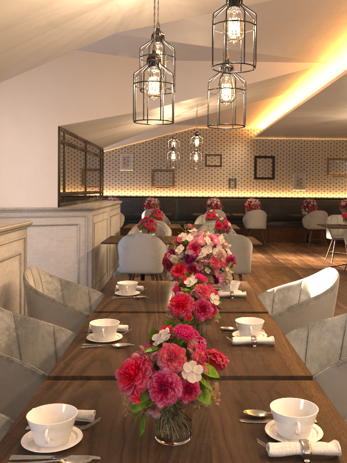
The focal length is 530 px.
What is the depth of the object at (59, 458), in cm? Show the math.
Opposite edges: (8, 458), (99, 459)
Physical size ~ 21.2 cm
Apparent size = sqrt((99 - 8)**2 + (459 - 458)**2) = 91 px
Depth = focal length * physical size / apparent size = 530 * 21.2 / 91 = 123.5 cm
